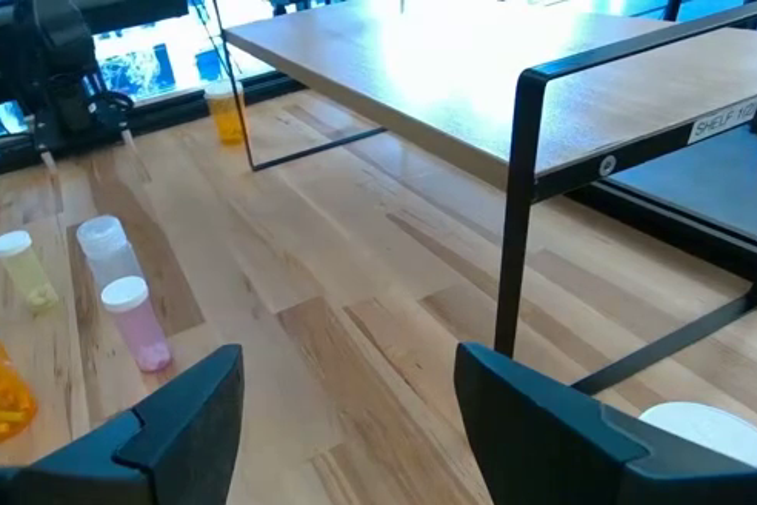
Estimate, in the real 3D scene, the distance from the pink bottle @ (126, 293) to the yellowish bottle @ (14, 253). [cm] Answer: Around 13 centimetres, point to point.
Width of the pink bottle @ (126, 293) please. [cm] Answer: About 2 centimetres.
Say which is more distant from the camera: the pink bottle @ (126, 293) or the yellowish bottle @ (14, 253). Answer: That would be the yellowish bottle.
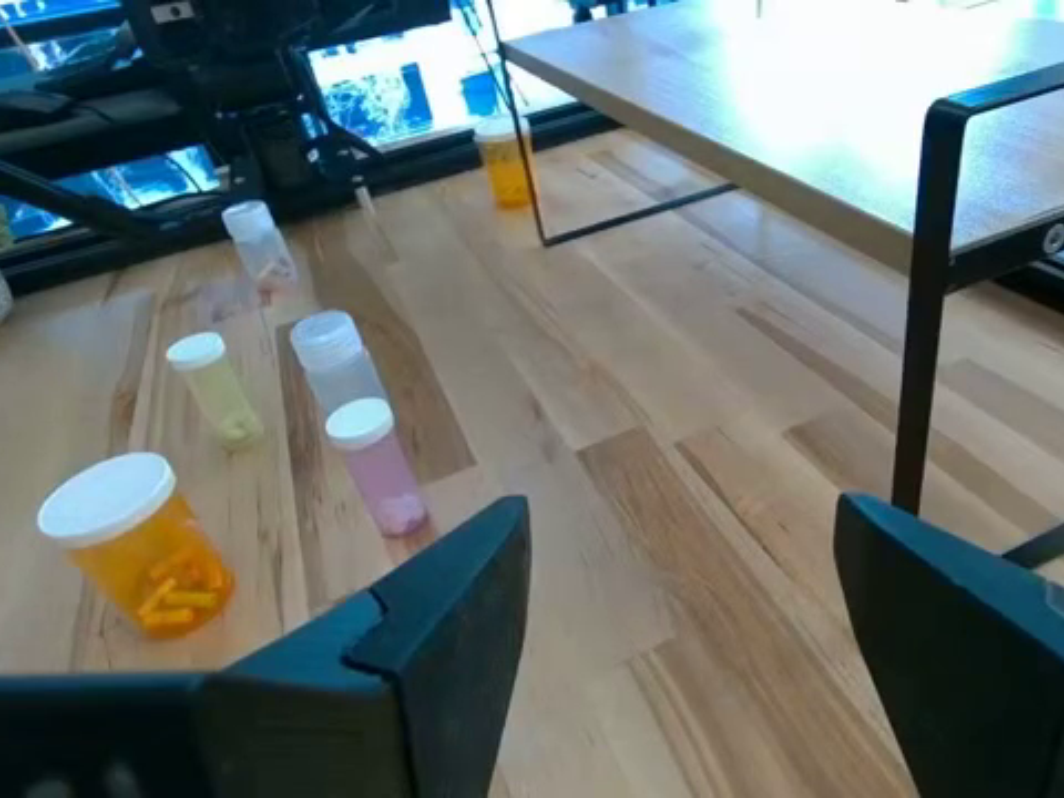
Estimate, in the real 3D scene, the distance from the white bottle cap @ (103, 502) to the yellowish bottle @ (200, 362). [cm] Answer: Around 11 centimetres, point to point.
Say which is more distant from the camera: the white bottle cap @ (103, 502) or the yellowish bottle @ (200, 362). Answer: That would be the yellowish bottle.
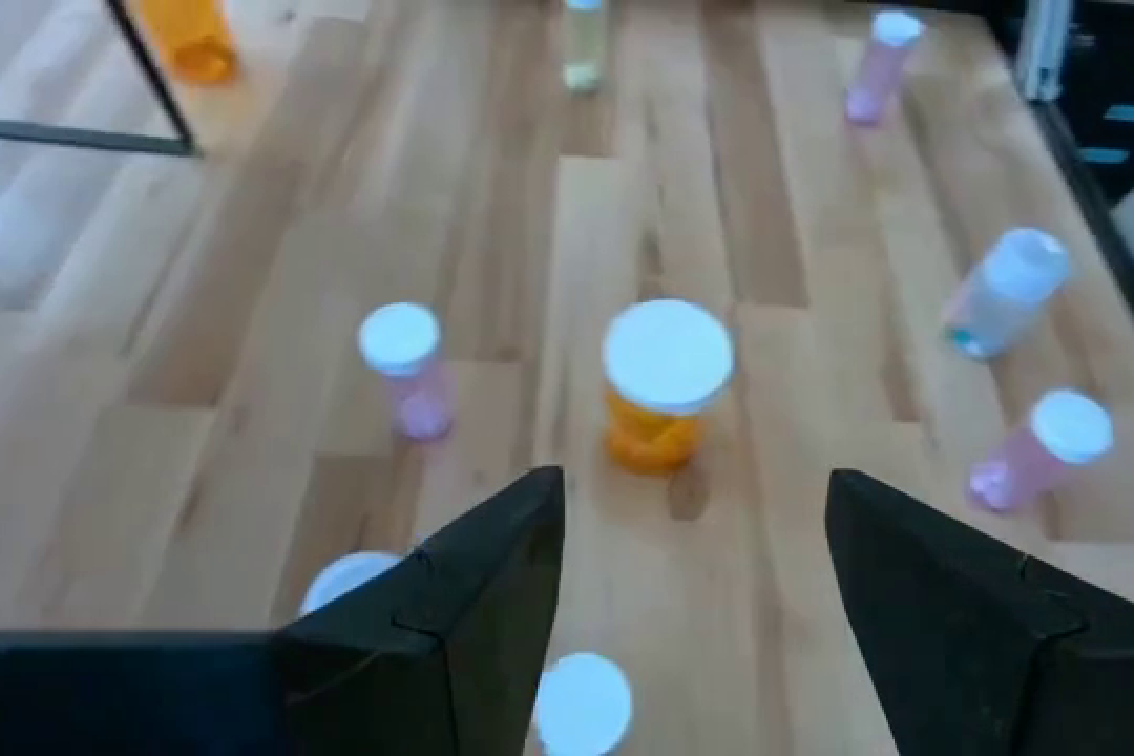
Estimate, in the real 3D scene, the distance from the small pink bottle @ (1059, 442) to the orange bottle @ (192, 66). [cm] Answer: Around 47 centimetres, point to point.
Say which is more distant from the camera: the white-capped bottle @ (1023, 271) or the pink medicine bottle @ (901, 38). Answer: That would be the pink medicine bottle.
